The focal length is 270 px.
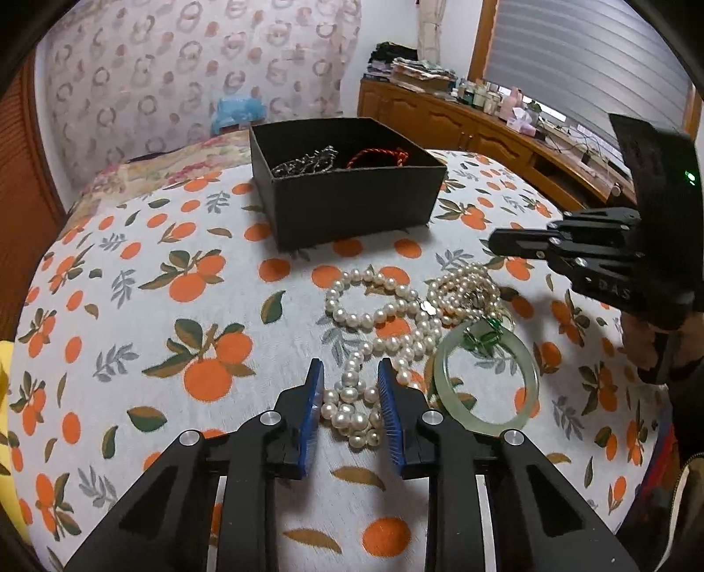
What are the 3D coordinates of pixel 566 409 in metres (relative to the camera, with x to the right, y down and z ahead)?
(0.143, 0.074, 0.128)

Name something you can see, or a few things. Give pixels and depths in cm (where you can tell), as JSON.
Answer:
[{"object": "pearl strand", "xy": [352, 409]}, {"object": "red cord", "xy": [378, 154]}, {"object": "small bright green charm", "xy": [484, 336], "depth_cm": 14.9}, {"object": "silver chain", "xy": [307, 160]}, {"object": "square black box", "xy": [347, 206], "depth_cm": 17.1}, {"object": "matte woven cloth", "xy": [175, 317], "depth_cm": 13.9}]

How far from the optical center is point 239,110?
142.0 centimetres

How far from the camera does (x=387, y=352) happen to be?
0.473 ft

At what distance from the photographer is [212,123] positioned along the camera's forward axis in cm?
143.1

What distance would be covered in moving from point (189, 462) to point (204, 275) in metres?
0.135

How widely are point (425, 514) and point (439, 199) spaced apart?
0.872 feet

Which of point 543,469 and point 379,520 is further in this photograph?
point 379,520

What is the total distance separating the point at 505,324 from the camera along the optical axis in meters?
0.167

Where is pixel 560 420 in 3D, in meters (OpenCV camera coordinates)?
(0.135, 0.078, 0.123)

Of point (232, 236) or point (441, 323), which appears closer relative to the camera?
point (441, 323)

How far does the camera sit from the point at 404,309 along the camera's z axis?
0.524 ft

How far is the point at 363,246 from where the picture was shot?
7.62 inches

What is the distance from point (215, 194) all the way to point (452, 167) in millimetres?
295

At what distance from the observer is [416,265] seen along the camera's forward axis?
0.619ft

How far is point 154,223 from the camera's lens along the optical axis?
0.189 metres

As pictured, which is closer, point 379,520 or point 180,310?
point 379,520

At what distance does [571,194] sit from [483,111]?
828mm
